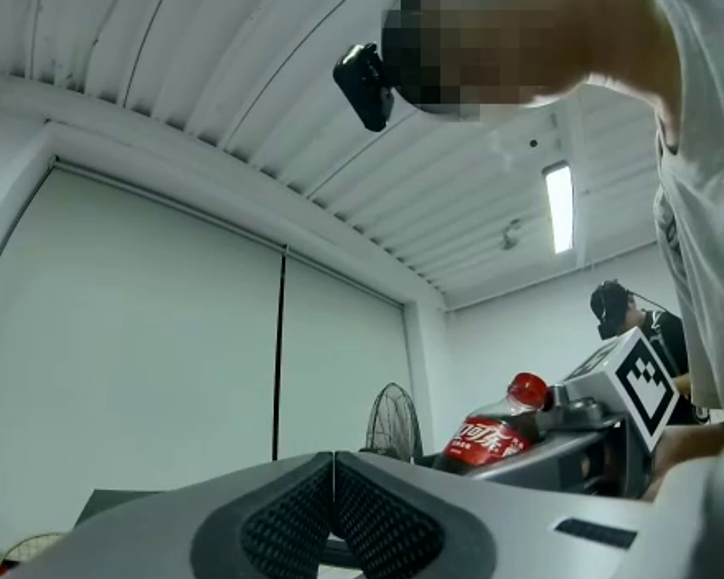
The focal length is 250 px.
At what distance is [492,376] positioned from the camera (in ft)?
8.429

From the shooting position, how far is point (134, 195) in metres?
1.086

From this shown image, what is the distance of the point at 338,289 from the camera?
2.059m

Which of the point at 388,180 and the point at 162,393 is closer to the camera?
the point at 162,393

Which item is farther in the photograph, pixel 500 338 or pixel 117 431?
pixel 500 338

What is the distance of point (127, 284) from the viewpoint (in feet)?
3.076

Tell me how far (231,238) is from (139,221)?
0.561 m

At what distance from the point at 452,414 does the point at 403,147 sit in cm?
255.0

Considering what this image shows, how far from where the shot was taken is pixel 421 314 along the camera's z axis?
8.678 feet

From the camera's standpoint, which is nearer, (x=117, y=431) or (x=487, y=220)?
(x=117, y=431)

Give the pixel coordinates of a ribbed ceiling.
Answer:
[183, 47]

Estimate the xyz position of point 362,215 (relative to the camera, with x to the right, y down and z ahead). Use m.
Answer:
(0.005, -0.581, 1.964)

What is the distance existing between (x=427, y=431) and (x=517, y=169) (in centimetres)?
231.1

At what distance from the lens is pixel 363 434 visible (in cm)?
169.9

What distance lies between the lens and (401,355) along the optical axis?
7.942 feet

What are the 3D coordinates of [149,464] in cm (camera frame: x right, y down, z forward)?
(-95.8, 75.4, 70.3)

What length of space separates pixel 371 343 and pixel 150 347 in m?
1.654

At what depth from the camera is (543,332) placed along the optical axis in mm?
2434
